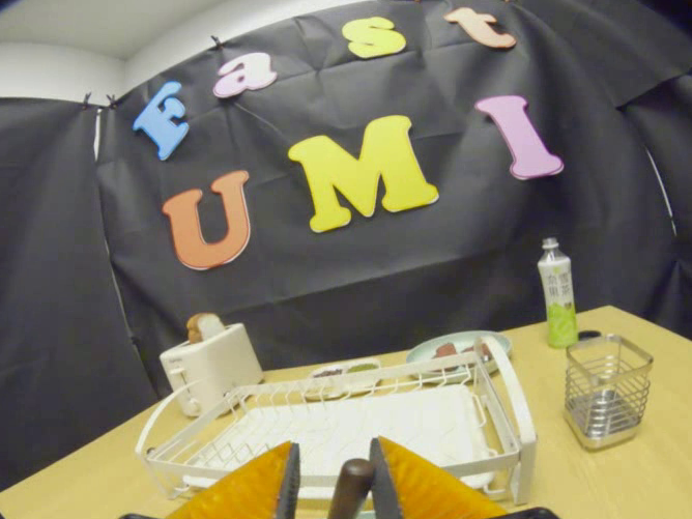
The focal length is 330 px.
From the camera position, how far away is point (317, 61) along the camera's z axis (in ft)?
3.014

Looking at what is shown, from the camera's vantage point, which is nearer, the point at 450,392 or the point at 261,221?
the point at 450,392

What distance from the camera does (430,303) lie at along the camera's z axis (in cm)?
82.2

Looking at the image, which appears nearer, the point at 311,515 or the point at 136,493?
the point at 311,515

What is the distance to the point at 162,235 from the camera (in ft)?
3.313

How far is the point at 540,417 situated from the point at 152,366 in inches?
46.07

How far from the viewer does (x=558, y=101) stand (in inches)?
28.64

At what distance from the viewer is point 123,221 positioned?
3.243 ft

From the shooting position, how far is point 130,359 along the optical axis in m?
0.937

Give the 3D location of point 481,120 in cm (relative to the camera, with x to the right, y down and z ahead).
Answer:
(37.3, -46.0, 80.2)

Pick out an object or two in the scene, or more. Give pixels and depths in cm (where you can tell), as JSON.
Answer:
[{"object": "white dish rack", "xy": [515, 427]}, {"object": "small dish", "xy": [344, 370]}, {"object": "wire basket", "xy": [605, 392]}, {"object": "white toaster", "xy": [209, 359], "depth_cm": 57.4}, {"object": "green bottle", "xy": [557, 292], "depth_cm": 49.0}]

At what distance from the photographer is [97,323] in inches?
34.36

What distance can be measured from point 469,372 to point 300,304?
21.62 inches

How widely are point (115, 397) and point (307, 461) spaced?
35.04 inches

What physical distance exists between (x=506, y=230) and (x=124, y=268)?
47.08 inches

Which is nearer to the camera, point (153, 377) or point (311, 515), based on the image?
point (311, 515)

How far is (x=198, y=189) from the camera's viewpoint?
3.217ft

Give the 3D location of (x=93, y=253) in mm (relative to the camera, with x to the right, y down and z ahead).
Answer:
(-887, -69, 938)
